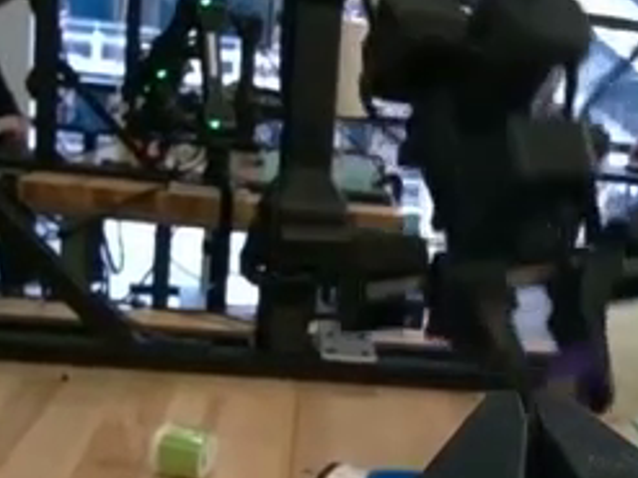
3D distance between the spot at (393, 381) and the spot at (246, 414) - 15.5 cm
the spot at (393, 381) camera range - 77.9 cm
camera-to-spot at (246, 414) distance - 69.0 cm
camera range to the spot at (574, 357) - 42.8 cm
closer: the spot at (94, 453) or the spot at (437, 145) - the spot at (437, 145)
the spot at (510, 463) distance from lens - 7.9 cm
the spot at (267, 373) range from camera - 77.5 cm
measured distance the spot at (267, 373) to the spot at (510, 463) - 70.6 cm
